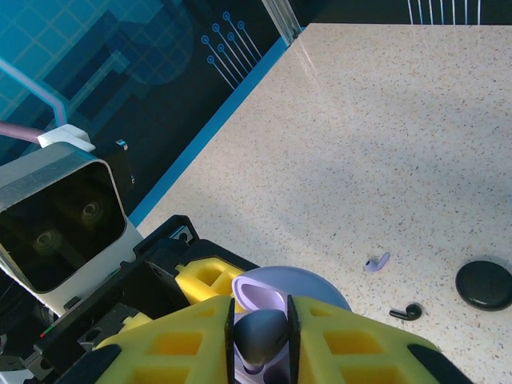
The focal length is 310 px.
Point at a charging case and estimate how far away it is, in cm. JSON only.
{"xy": [262, 288], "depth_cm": 11.0}
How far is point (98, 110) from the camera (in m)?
0.623
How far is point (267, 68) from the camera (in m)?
0.756
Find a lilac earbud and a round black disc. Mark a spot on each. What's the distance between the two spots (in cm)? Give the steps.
Lilac earbud: pixel (372, 266), depth ≈ 37.5 cm
Round black disc: pixel (482, 282), depth ≈ 30.3 cm
Gap in the image plane ≈ 8.2 cm
Depth gap = 37.5 - 30.3 = 7.2 cm
Total distance = √(gap in the image plane² + depth gap²) = √(8.2² + 7.2²) = 10.9 cm
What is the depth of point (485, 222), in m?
0.345
